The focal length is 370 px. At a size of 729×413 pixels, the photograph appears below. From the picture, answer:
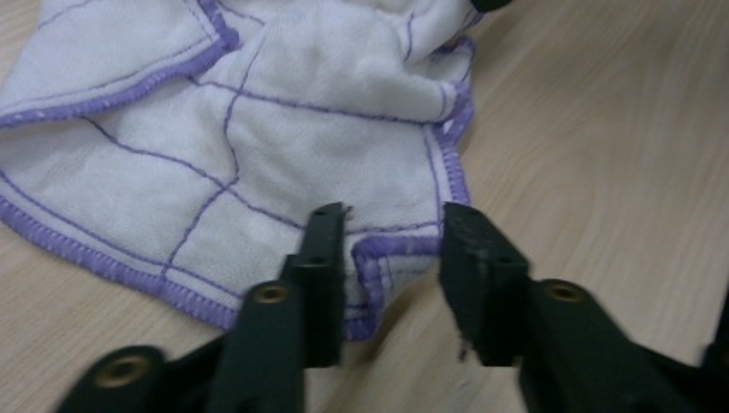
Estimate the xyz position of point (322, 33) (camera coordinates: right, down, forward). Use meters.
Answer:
(-0.014, -0.059, 0.128)

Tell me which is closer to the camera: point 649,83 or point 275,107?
point 275,107

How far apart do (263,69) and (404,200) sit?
0.068 m

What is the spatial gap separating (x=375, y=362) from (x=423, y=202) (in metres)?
0.050

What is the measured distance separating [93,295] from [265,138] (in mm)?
72

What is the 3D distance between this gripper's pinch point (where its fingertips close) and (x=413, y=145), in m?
0.034

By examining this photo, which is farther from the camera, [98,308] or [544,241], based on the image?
[544,241]

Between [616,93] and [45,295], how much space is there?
0.794ft

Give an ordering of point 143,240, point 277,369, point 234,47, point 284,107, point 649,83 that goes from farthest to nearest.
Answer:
point 649,83
point 234,47
point 284,107
point 143,240
point 277,369

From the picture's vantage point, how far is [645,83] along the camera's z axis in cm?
18.2

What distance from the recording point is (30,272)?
0.384ft

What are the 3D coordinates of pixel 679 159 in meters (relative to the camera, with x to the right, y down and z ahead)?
(0.136, -0.020, 0.159)

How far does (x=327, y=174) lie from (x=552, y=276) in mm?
85

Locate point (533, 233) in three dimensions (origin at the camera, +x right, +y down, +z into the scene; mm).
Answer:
(62, 10, 136)

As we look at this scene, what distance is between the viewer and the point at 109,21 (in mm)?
146

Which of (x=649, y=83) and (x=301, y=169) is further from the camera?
(x=649, y=83)

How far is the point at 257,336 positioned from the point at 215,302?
43mm

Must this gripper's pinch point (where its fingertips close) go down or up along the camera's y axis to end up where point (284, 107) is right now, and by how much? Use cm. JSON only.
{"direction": "up", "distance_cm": 4.0}

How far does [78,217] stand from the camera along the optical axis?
0.345 ft

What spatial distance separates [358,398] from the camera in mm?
106

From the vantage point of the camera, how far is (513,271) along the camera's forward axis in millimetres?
68

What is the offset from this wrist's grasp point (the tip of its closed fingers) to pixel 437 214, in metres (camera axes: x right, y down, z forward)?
(0.013, -0.005, 0.000)

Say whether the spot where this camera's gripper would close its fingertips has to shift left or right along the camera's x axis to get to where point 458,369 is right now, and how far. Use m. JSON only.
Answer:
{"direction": "right", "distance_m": 0.019}

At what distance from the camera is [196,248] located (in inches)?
3.96

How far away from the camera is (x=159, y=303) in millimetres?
109

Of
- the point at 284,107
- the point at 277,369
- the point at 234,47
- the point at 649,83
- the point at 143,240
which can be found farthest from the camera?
the point at 649,83

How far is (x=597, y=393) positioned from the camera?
48mm
